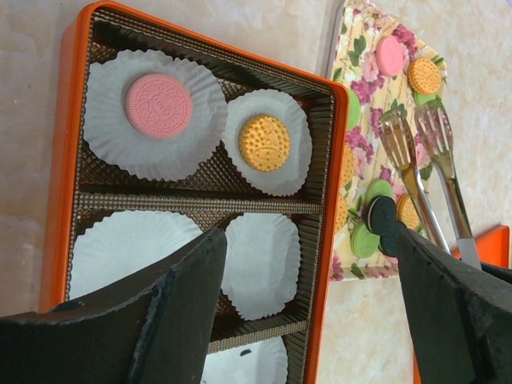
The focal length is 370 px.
Input: If a vertical line is drawn on the image halfway between the orange cookie seen at <265, 144> and the pink cookie seen at <157, 95>, is the pink cookie seen at <157, 95> to its left or right?
a. right
b. left
Output: b.
Input: Sweeping your eyes across the image from right to left, which do you reach first, the pink cookie seen at <157, 95> or the orange cookie seen at <265, 144>?
a. the orange cookie
b. the pink cookie
Output: a.
